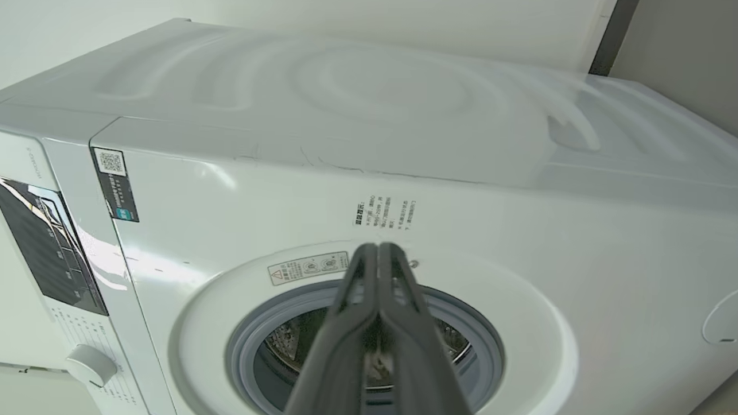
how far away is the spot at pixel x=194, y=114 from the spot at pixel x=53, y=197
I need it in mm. ~133 mm.
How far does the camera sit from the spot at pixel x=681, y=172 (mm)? ~379 mm.
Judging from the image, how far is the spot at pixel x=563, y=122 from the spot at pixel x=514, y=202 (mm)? ~214 mm.
